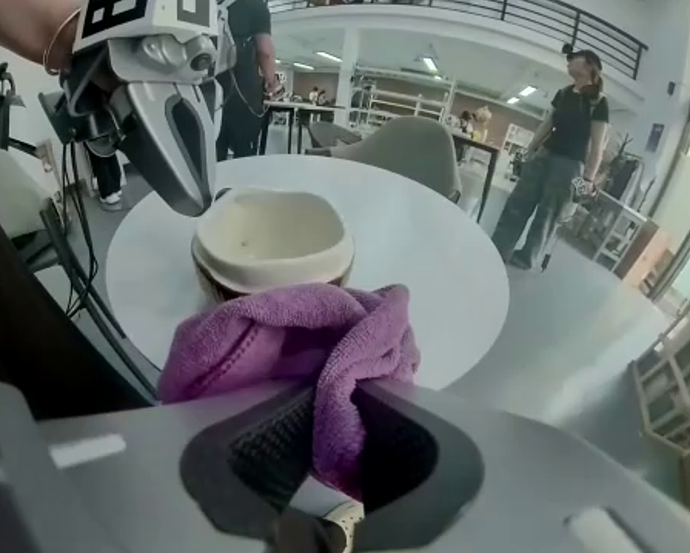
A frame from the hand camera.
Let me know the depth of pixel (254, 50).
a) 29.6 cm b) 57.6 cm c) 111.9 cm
c) 111.9 cm
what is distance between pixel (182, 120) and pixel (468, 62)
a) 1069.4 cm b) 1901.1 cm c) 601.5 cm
c) 601.5 cm
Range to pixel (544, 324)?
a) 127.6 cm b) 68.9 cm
a) 127.6 cm
